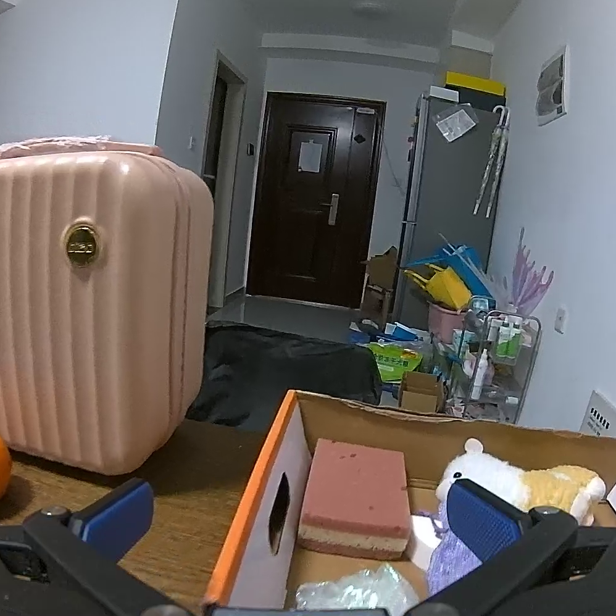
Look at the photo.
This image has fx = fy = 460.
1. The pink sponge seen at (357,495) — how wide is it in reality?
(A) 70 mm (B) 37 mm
A
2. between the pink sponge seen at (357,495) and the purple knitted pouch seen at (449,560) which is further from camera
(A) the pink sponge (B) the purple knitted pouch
A
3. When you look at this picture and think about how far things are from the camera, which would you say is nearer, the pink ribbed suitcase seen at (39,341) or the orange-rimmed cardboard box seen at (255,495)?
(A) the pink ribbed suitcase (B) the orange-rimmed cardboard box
B
